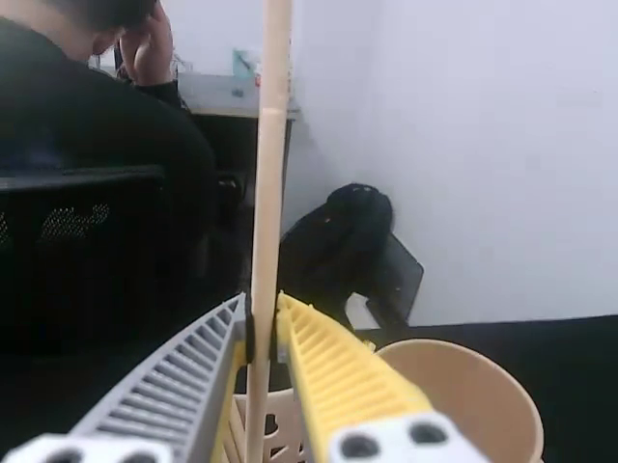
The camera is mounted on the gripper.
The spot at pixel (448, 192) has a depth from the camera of 113.4 centimeters.
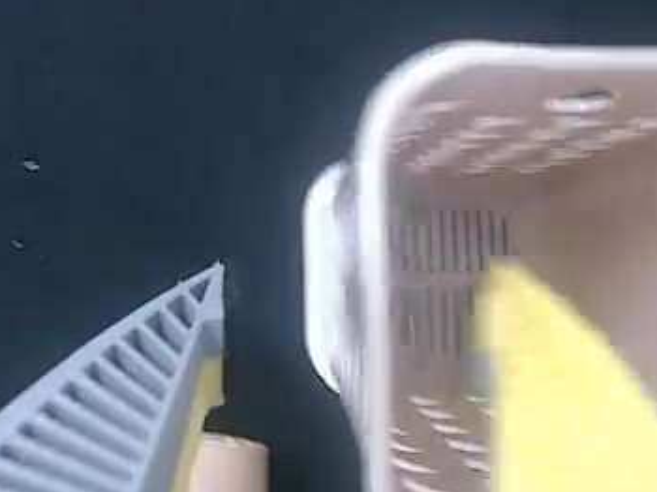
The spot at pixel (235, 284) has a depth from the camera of 27.0 centimeters.
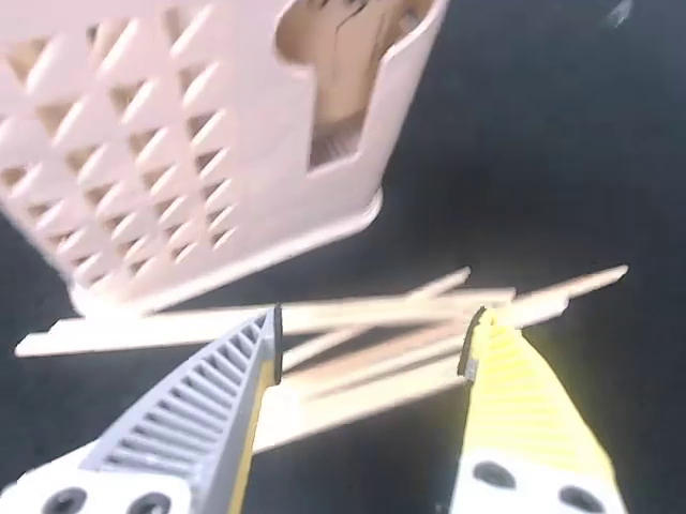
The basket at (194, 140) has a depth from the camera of 15.8 centimeters.
